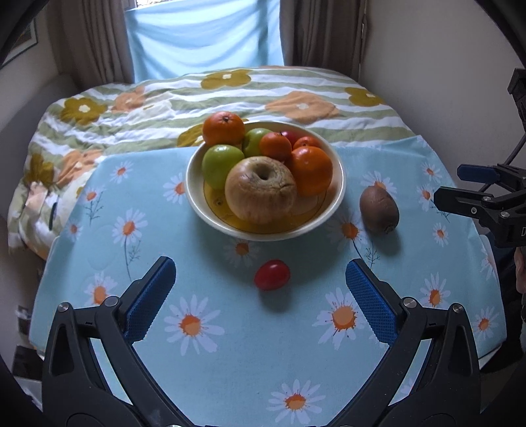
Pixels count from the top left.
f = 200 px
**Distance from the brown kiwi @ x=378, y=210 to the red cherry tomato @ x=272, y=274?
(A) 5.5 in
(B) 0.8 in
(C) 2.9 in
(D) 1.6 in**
A

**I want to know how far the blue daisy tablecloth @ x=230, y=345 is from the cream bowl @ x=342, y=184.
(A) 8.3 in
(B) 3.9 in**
A

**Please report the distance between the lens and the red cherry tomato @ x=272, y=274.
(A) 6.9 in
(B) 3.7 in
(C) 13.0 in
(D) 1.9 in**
A

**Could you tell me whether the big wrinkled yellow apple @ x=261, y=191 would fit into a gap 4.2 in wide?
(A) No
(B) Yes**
B

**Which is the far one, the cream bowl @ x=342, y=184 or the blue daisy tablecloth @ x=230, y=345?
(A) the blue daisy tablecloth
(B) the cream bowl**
B

